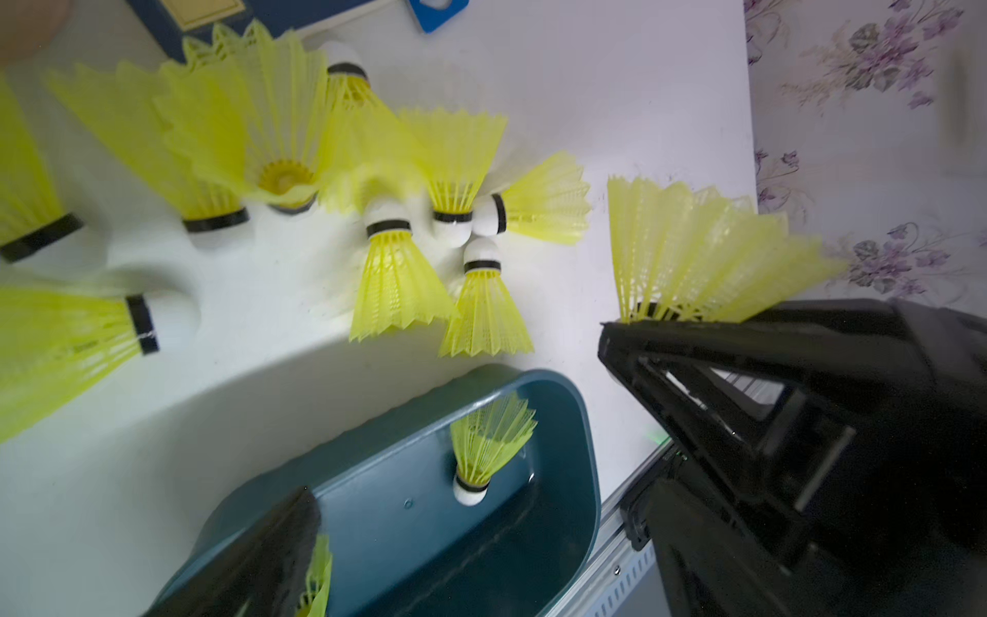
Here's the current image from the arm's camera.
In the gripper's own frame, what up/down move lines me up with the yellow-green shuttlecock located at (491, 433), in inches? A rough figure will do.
For the arm to point straight at the yellow-green shuttlecock located at (491, 433), its up/down shift in the gripper's own frame is 3 inches down.

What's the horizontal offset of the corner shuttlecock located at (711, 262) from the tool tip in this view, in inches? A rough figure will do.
The side-to-side move that centers the gripper on the corner shuttlecock located at (711, 262) is 3 inches right.

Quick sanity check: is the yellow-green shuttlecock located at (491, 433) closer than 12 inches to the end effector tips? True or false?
true

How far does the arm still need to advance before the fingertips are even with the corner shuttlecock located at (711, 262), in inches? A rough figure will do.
The forward offset of the corner shuttlecock located at (711, 262) from the gripper's fingertips along the gripper's axis is 2 inches.

